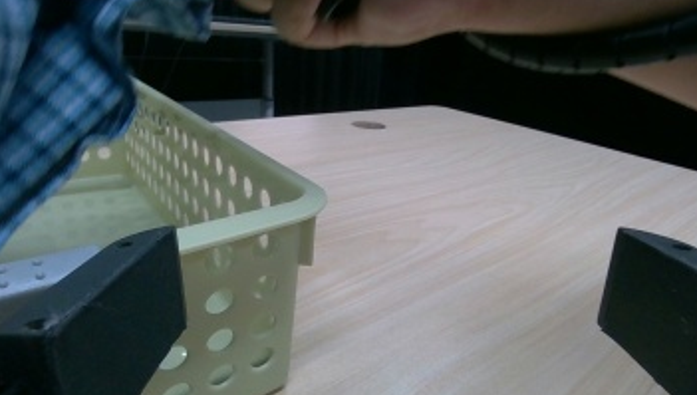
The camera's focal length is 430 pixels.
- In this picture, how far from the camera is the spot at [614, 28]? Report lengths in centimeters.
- Around 14.3 cm.
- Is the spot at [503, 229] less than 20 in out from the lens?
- Yes.
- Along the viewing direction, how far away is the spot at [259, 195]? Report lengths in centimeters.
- Around 17.0 cm.
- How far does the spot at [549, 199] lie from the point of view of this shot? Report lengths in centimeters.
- Around 39.2 cm.
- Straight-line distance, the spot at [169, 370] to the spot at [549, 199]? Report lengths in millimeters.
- Around 359 mm.
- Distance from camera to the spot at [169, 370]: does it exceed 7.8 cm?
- Yes.
